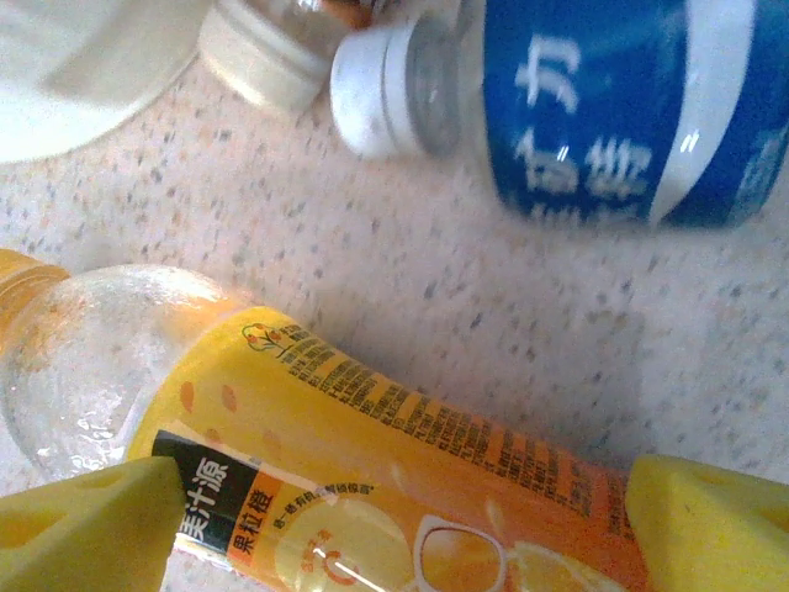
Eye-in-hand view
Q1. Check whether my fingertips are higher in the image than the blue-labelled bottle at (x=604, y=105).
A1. No.

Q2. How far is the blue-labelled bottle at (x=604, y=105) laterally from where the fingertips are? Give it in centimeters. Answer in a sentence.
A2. The lateral shift required before the jaws line up with the blue-labelled bottle at (x=604, y=105) is 3.1 cm right.

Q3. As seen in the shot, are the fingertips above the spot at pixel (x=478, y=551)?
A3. Yes.

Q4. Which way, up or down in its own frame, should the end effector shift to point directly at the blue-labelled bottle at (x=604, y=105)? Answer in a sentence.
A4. In the gripper frame, pointing straight at the blue-labelled bottle at (x=604, y=105) requires the gripper to move up.

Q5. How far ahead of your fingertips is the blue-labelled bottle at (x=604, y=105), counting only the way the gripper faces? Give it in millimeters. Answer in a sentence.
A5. Along the gripper's pointing direction, the blue-labelled bottle at (x=604, y=105) lies ahead of the fingertips by 13 mm.

